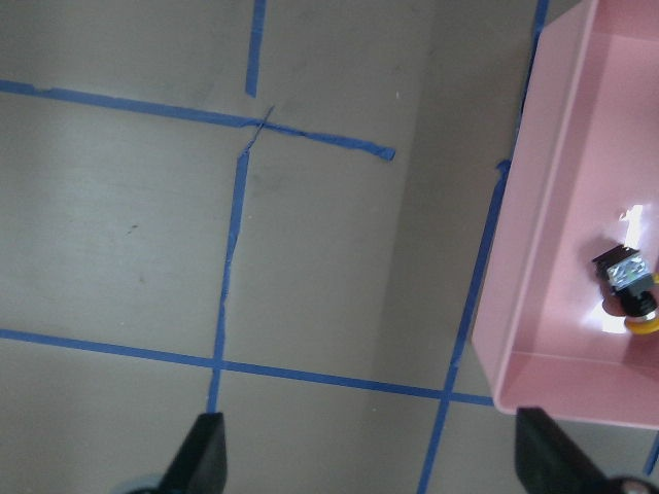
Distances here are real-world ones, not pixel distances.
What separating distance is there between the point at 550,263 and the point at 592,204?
6.6 cm

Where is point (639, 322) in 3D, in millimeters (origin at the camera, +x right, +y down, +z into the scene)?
(287, 69, 443)

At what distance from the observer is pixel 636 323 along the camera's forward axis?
1.456 ft

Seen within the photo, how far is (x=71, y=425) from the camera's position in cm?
49.6

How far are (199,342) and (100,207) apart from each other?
15.8cm

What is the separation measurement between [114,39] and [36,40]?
2.66 inches

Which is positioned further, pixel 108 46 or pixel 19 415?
pixel 19 415

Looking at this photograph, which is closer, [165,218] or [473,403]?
[165,218]

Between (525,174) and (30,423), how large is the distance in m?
0.54

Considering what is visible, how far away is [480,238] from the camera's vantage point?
45.0 centimetres

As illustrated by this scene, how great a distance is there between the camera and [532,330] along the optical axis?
18.59 inches

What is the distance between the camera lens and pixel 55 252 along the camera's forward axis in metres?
0.45

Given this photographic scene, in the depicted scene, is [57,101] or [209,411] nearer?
[57,101]

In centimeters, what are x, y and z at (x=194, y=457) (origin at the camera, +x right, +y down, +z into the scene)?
(-3.4, 5.2, 11.8)

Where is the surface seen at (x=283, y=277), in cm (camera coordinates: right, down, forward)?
(-4.5, 2.7, 45.9)

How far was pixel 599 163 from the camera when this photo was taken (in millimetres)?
433

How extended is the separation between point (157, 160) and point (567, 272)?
39.8 cm

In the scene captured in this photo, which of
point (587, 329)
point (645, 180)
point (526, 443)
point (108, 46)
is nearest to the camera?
point (526, 443)

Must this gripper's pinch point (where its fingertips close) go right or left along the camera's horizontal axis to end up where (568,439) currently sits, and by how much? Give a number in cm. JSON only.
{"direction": "right", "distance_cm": 4.9}

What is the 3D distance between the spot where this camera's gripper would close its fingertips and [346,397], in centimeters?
34.3

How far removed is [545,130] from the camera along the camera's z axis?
36.1 cm

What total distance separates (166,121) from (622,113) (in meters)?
0.40

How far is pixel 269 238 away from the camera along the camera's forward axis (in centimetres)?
44.9

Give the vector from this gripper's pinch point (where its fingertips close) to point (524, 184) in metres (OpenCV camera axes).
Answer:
(0.146, -0.110, 0.229)

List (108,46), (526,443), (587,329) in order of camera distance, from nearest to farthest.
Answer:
(526,443), (108,46), (587,329)

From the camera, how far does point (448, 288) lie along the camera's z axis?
462 mm

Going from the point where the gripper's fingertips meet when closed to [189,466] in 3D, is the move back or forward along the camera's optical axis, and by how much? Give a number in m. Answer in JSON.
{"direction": "back", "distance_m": 0.046}
